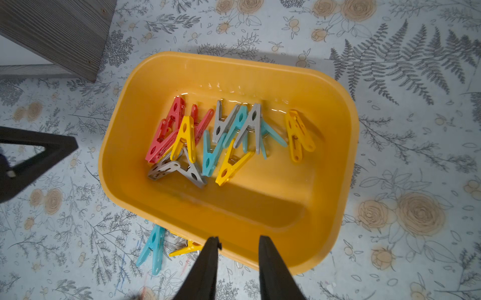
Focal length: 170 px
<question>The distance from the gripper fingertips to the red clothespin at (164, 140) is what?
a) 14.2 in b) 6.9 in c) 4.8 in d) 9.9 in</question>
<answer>b)</answer>
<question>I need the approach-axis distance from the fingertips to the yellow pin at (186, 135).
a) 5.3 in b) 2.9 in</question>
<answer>a)</answer>
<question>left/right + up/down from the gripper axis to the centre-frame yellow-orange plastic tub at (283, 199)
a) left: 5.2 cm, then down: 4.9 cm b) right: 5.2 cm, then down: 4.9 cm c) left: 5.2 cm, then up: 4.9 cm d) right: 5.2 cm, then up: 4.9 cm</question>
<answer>b)</answer>
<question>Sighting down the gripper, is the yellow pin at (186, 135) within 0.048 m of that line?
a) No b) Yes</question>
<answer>a)</answer>
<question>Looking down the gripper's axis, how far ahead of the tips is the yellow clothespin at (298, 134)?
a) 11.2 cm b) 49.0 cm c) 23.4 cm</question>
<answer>a)</answer>
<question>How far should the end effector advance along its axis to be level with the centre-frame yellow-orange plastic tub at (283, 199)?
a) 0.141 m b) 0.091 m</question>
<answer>b)</answer>
